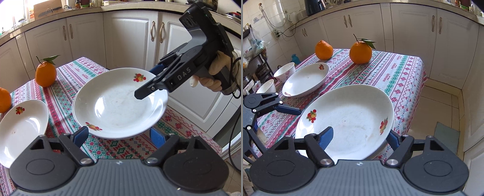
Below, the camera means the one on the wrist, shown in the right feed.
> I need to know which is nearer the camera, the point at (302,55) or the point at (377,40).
point at (377,40)
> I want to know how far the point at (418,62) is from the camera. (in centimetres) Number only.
34.4
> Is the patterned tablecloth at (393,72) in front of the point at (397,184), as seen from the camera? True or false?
False
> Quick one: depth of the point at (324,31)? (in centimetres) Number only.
115.5
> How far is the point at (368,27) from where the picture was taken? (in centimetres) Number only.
89.0
